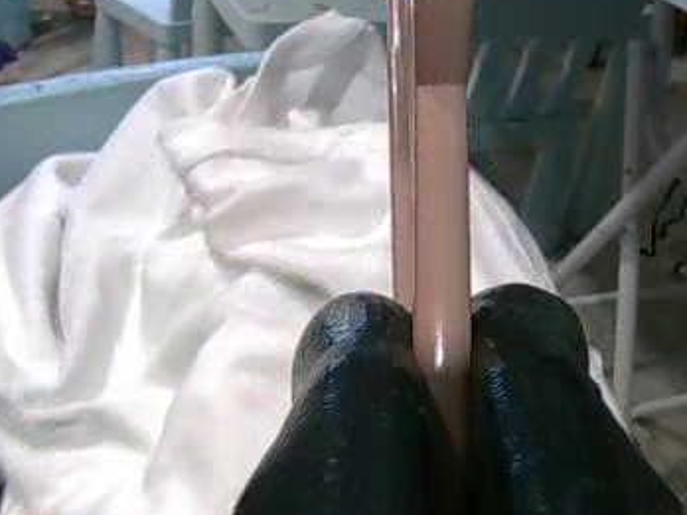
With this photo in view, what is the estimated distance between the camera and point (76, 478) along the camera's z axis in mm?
271

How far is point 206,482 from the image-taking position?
0.782ft

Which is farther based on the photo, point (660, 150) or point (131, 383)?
point (660, 150)

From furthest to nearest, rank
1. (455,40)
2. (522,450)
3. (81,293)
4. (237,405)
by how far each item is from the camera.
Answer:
(81,293)
(237,405)
(455,40)
(522,450)

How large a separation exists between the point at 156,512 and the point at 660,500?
20.4cm

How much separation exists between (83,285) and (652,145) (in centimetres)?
80.1

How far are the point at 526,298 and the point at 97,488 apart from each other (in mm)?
214

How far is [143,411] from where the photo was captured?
0.268 meters

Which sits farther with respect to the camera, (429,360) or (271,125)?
(271,125)

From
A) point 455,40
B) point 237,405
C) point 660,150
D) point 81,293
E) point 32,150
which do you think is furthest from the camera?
point 660,150

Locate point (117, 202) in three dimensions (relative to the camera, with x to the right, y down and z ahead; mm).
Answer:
(-92, -22, 328)

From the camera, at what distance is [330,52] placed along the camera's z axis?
1.368 feet

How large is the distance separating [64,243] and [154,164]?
51 mm

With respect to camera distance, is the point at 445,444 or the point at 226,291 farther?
the point at 226,291

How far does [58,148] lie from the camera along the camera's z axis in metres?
0.460

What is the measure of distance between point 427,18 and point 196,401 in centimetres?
19.2

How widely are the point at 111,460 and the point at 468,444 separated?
8.48 inches

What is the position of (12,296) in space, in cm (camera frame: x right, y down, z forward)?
(-13.7, 1.7, 33.6)

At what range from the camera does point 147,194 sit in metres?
0.322

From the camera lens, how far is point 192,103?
0.360 metres

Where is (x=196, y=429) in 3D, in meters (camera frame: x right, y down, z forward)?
(-0.046, 0.054, 0.250)

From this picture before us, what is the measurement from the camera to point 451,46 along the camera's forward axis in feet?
0.289

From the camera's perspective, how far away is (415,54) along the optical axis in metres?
0.088
